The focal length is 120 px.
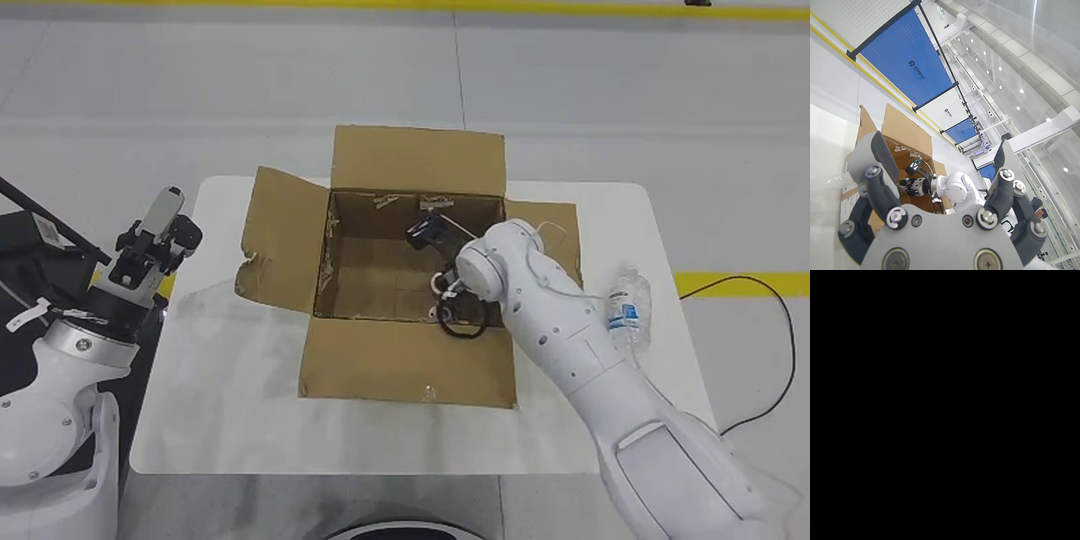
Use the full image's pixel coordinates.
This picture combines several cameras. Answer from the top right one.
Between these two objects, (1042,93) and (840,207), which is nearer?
(840,207)

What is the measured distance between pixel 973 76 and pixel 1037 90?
4327 mm

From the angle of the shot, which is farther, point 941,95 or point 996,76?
point 996,76

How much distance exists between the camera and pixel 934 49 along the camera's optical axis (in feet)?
6.221

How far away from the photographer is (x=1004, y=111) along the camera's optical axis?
871.6cm

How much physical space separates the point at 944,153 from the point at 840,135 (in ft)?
10.265

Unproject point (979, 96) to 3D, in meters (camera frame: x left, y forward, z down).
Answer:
(-2.466, 8.901, -2.838)

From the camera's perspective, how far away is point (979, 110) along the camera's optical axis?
347.74 inches

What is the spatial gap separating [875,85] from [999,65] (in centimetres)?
968.2

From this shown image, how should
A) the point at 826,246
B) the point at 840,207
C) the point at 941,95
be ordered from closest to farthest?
the point at 826,246 < the point at 840,207 < the point at 941,95

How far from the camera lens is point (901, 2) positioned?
1.315 metres

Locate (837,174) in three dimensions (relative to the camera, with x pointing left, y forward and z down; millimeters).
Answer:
(308, 328, 113)

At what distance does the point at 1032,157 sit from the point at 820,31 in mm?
10149

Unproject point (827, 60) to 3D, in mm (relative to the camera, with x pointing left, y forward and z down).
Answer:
(1268, 1194, -801)

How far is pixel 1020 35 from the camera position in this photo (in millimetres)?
7306

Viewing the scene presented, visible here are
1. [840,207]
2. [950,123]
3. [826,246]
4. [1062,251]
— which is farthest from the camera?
[1062,251]

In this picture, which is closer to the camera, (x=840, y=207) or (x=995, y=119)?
(x=840, y=207)

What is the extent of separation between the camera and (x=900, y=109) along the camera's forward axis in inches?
89.19

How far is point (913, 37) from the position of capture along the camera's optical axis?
1.670 meters

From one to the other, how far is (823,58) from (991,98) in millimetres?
9512

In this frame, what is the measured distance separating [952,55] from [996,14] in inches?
157.80

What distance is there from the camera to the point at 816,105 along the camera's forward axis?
0.914 meters

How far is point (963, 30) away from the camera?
9.434 m
